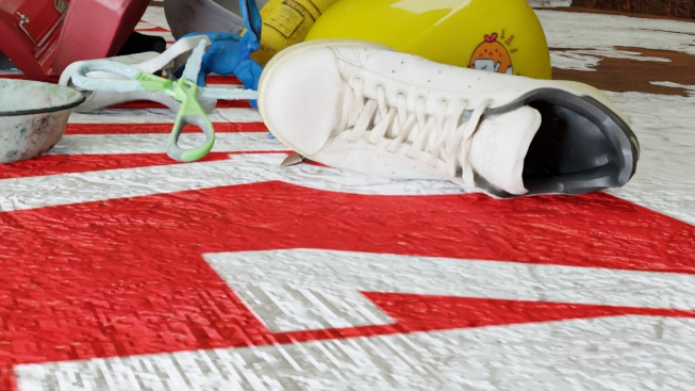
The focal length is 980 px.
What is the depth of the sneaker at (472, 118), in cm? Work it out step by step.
Edge pixels: (258, 86), (636, 161)
Real size parallel to the image plane ~ 23.9 cm
Size in the image = sqrt((636 - 258)**2 + (161 - 86)**2) = 385 px
Depth = focal length * real size / size in the image = 980 * 23.9 / 385 = 60.8 cm
